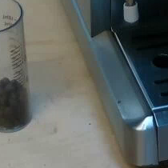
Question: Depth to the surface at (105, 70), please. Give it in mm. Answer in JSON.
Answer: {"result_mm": 422}

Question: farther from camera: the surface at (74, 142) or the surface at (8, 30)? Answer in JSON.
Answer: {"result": "surface at (74, 142)"}

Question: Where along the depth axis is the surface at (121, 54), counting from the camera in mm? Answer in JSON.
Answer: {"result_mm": 432}

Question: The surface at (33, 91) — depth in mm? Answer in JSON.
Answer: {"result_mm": 481}

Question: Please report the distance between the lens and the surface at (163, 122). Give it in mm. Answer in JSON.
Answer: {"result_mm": 371}

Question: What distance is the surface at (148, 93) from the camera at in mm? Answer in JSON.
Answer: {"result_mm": 391}

